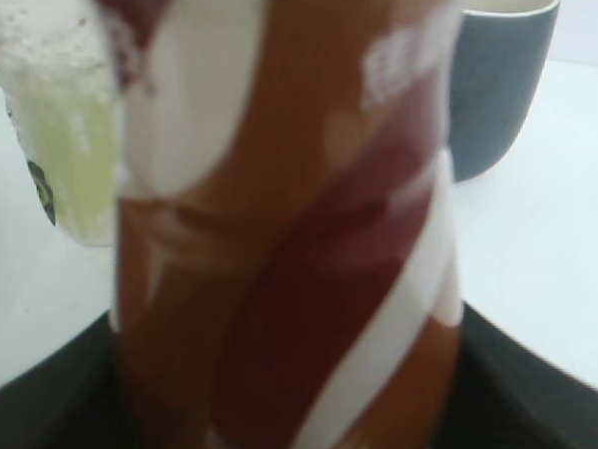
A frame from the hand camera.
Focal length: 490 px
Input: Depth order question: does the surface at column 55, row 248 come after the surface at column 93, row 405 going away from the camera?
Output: yes
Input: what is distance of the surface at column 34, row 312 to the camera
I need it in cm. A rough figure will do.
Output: 17
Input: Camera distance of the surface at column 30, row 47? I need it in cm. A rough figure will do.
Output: 13
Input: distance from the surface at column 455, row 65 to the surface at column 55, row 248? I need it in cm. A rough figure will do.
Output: 17
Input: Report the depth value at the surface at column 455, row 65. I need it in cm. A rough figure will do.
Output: 19
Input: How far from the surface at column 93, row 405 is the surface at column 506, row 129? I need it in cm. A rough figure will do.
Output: 20
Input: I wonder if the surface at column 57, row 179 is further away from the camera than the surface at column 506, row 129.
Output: no
